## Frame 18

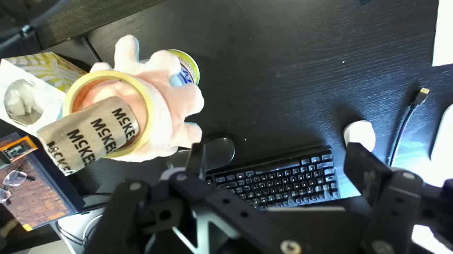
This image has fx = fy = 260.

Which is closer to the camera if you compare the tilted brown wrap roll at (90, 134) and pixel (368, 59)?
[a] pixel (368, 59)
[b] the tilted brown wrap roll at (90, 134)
b

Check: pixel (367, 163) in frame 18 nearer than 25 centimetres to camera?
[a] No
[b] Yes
b

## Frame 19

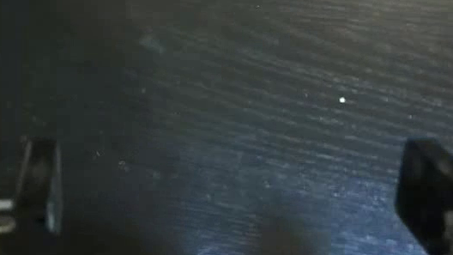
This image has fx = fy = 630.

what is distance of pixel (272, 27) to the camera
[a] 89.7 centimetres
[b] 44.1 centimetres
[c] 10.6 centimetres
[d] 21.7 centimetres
b

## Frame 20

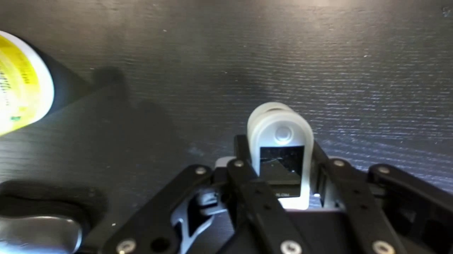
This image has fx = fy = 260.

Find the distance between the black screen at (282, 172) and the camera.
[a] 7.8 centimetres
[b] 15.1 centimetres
b

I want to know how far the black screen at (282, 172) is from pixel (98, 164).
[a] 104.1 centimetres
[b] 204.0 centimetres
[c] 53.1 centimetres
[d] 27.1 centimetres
d

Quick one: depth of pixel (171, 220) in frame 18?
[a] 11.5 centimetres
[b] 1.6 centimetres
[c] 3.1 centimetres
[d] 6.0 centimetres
a

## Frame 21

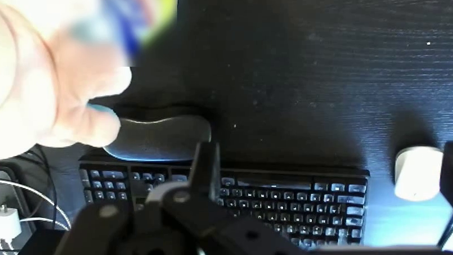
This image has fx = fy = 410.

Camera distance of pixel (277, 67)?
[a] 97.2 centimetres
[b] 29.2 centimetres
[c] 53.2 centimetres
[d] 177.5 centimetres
c

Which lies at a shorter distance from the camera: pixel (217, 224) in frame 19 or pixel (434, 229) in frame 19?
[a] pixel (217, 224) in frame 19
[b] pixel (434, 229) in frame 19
b

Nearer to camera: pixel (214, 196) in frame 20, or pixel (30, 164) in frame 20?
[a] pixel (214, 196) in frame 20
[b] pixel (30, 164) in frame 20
a

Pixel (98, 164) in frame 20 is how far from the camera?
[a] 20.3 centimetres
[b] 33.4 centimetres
b

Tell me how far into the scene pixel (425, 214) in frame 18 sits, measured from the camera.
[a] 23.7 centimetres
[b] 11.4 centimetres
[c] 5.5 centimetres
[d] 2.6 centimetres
b

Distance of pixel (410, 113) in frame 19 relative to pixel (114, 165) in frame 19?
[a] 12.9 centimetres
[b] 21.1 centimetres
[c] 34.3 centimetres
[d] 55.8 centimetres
b

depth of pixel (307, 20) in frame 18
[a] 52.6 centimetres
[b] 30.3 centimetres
a

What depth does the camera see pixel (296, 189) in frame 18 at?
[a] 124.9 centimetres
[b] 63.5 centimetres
b

